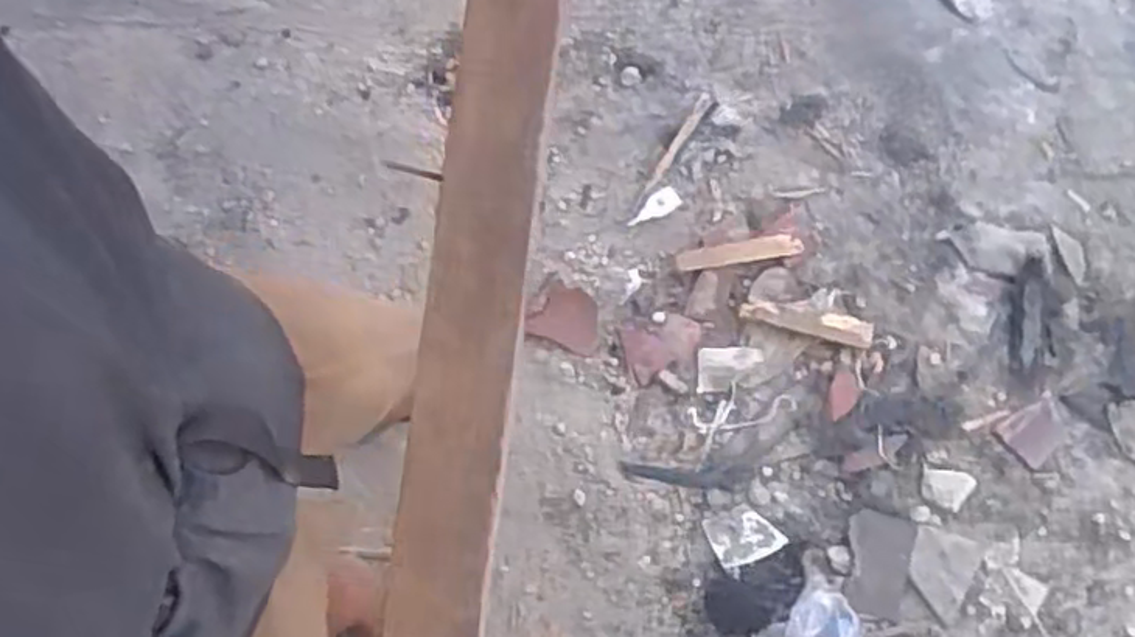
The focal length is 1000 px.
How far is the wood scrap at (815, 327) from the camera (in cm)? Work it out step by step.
Edge pixels: (741, 304), (873, 337)
Actual size ≈ 19.7 cm
Apparent size = sqrt((873 - 741)^2 + (337 - 304)^2) = 136 px
Distance = focal length * actual size / apparent size = 1000 * 19.7 / 136 = 144.9 cm
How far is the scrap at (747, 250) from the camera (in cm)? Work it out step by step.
Edge pixels: (674, 262), (802, 242)
Actual size ≈ 19.0 cm
Apparent size = sqrt((802 - 674)^2 + (262 - 242)^2) = 130 px
Distance = focal length * actual size / apparent size = 1000 * 19.0 / 130 = 146.2 cm
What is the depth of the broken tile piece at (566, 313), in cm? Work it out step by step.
Edge pixels: (526, 317), (597, 346)
Actual size ≈ 11.3 cm
Apparent size = sqrt((597 - 526)^2 + (346 - 317)^2) = 77 px
Distance = focal length * actual size / apparent size = 1000 * 11.3 / 77 = 146.8 cm
